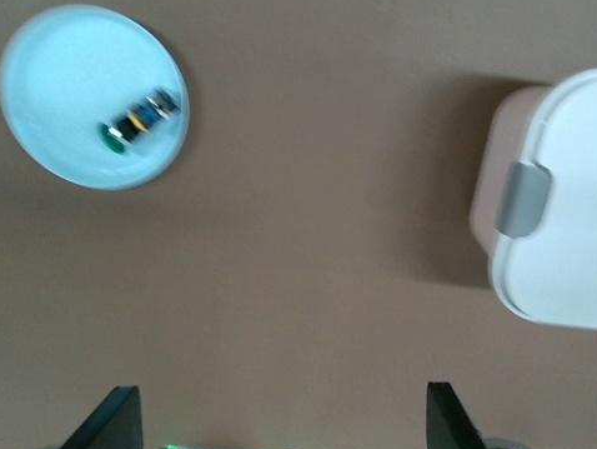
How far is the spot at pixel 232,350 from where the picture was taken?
It's 63.1 centimeters away.
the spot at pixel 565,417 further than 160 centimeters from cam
No.
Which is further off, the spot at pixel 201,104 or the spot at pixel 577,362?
I'd go with the spot at pixel 577,362.
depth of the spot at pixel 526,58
The depth is 51.6 centimeters.
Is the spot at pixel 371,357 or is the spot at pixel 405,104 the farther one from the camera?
That would be the spot at pixel 371,357.
